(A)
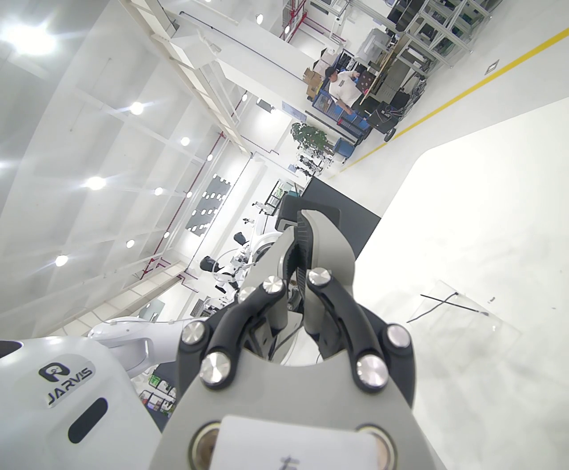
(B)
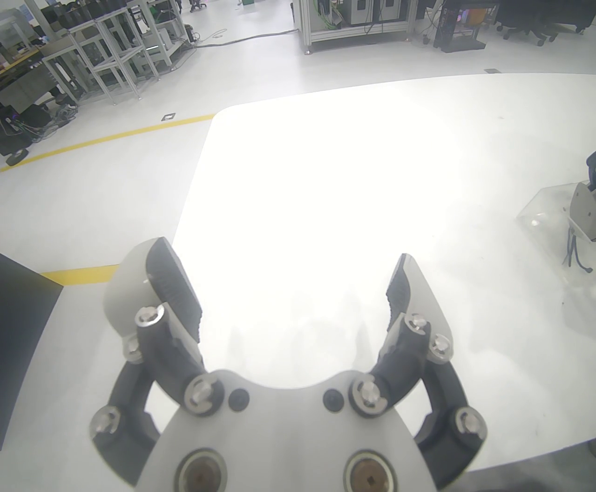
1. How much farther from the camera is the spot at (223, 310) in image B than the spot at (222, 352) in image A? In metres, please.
0.16 m
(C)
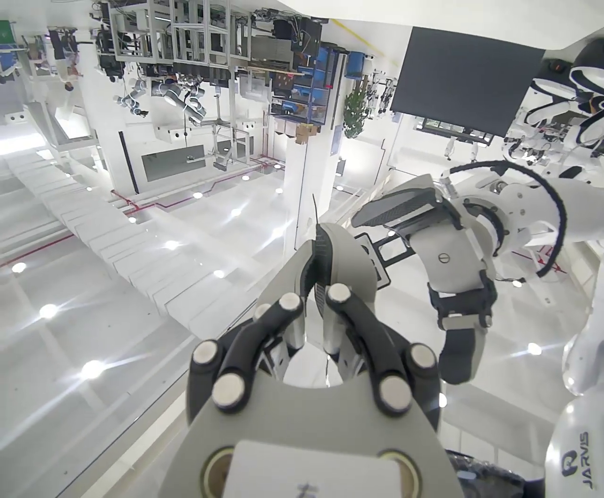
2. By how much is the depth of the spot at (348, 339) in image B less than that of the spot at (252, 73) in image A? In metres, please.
3.38 m
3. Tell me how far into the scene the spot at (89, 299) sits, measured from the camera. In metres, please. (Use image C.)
approximately 3.02 m
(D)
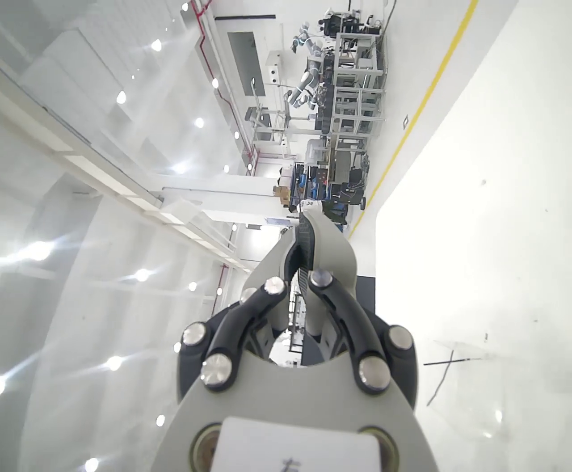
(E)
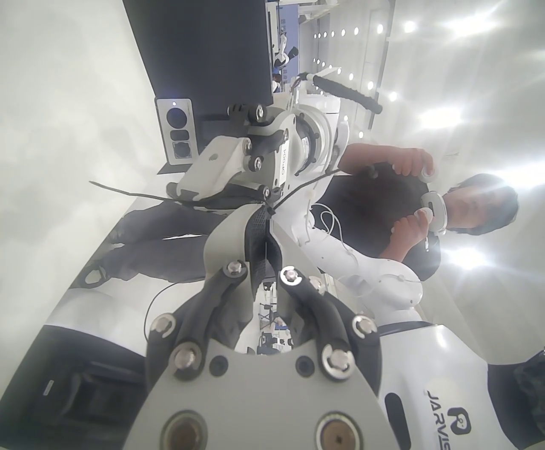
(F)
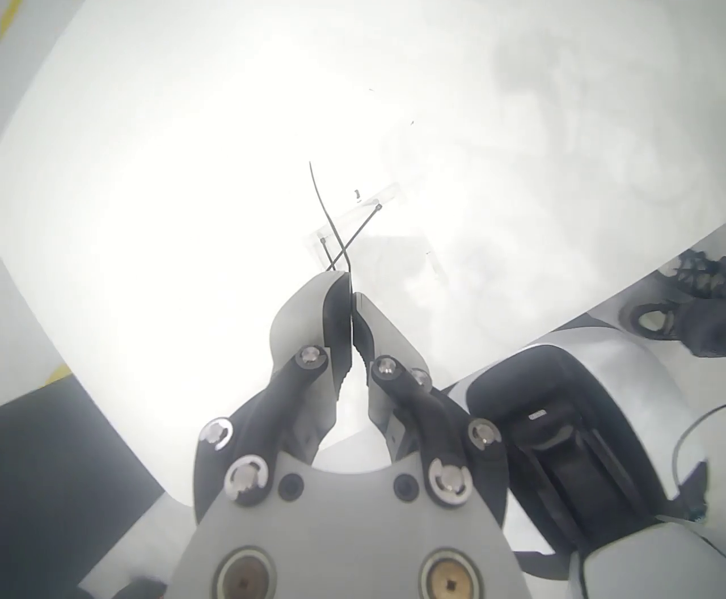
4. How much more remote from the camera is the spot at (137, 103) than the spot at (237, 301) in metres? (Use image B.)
approximately 2.20 m
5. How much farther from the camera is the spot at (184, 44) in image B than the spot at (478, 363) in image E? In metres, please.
3.07 m
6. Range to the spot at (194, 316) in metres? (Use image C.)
approximately 3.08 m
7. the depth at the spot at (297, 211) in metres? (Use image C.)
approximately 4.89 m
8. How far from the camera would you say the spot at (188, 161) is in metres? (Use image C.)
approximately 5.20 m
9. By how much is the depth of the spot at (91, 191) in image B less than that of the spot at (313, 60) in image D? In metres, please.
2.10 m
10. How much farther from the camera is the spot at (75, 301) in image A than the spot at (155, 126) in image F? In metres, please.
3.53 m
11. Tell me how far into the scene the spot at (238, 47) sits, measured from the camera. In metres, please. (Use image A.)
approximately 3.46 m
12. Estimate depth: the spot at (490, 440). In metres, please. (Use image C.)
approximately 2.82 m
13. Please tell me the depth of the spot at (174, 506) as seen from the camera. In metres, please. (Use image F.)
approximately 1.40 m
